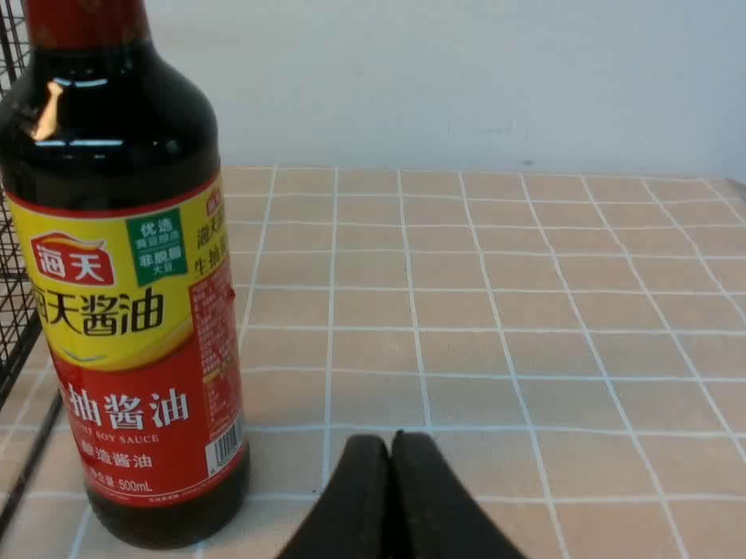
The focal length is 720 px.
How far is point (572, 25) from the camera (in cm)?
54.7
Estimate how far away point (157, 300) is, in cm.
21.5
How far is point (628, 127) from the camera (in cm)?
59.5
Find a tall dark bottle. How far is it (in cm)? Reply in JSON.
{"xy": [104, 122], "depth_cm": 18.6}
